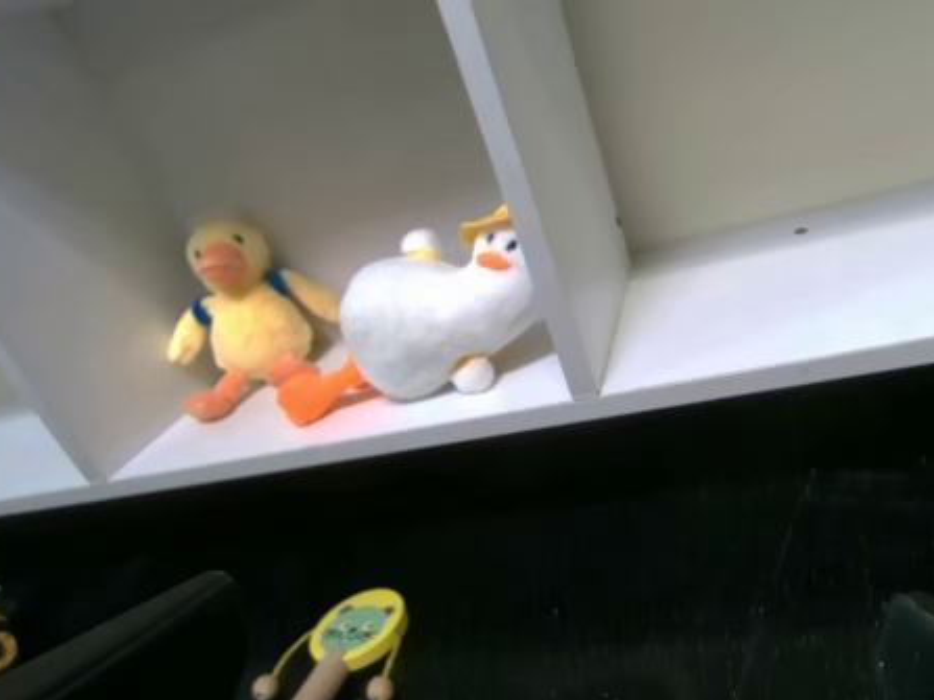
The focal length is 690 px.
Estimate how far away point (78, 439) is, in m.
0.402
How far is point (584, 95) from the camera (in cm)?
43.2
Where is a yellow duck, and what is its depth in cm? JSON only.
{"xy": [251, 316], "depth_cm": 45.2}
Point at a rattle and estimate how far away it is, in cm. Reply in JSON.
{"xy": [358, 634], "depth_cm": 34.0}
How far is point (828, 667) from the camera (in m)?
0.266
